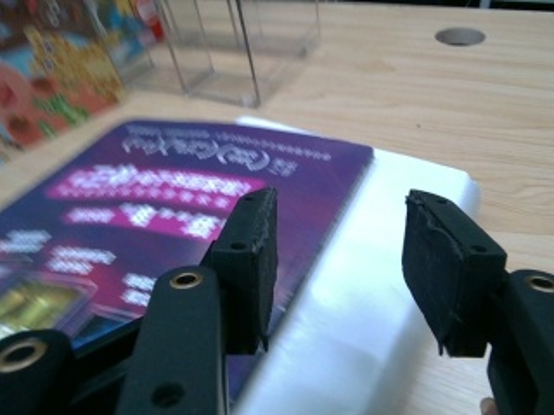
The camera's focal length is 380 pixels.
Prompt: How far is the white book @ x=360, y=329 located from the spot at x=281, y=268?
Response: 0.037m

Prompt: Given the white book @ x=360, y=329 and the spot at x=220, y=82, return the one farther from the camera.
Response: The spot at x=220, y=82

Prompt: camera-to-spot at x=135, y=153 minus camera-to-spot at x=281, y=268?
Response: 0.088m

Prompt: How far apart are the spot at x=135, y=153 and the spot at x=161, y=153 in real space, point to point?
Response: 0.020m

